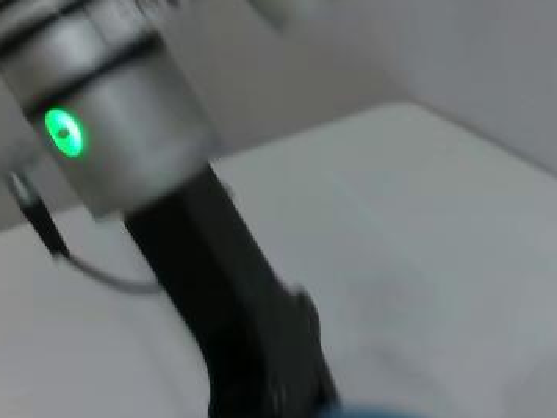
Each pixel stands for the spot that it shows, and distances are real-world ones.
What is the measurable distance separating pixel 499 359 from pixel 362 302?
10.0 cm

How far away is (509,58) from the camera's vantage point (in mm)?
694

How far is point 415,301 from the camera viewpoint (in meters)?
0.592

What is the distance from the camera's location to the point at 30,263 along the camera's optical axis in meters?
0.708

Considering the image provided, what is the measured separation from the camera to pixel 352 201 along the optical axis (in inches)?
28.17

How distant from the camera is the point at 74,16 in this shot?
1.064 ft

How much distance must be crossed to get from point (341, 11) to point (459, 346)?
0.421 metres

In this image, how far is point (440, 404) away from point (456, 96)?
0.341m

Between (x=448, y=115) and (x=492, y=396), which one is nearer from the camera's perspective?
(x=492, y=396)

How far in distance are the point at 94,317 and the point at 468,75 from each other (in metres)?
0.345

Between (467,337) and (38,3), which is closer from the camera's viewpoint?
(38,3)

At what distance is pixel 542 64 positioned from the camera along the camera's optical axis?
661 millimetres

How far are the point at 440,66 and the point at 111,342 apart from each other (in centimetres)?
35.8

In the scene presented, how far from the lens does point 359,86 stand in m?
0.919

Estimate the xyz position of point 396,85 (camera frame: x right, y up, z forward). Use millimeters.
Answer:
(108, 114, 860)

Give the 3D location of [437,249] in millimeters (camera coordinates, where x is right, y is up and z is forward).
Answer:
(108, -28, 640)

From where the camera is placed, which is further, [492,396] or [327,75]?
[327,75]

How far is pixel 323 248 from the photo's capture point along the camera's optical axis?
663 millimetres

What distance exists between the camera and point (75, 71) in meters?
0.324

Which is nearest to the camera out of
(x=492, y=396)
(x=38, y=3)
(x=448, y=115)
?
(x=38, y=3)

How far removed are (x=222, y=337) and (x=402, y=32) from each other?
50.2 cm

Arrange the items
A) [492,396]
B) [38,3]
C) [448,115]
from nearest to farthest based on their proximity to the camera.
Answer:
[38,3]
[492,396]
[448,115]

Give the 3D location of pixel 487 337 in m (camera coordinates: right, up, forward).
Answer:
(0.122, -0.075, 0.552)
